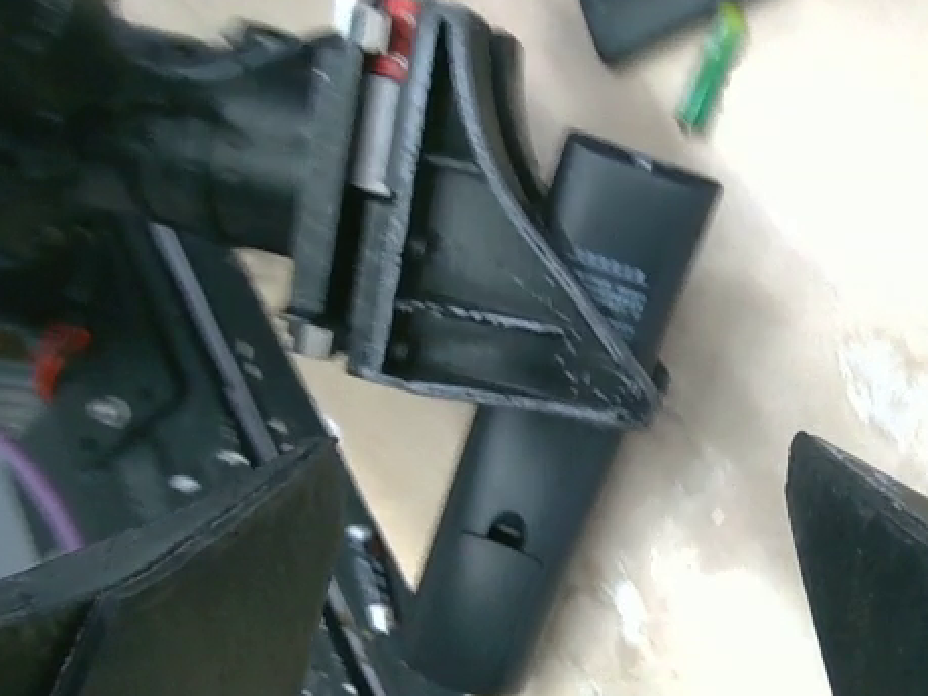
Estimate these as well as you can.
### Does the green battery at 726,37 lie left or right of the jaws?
Right.

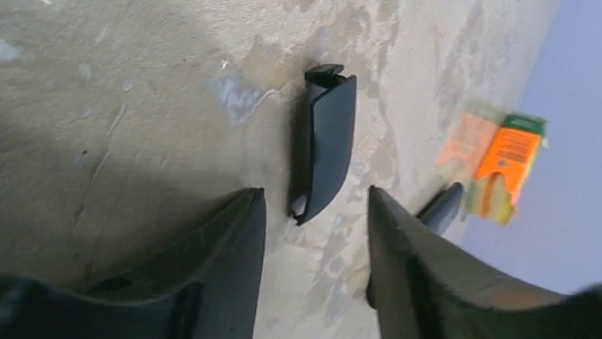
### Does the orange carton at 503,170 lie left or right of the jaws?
Right.

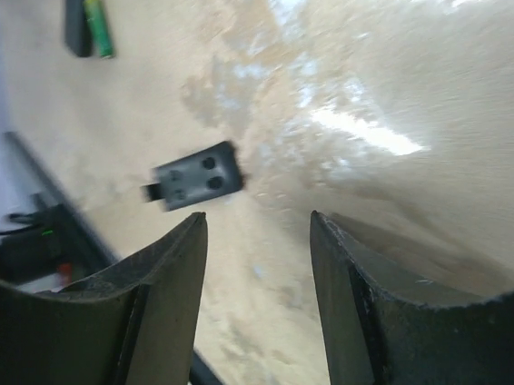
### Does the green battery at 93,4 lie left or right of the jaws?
Left.

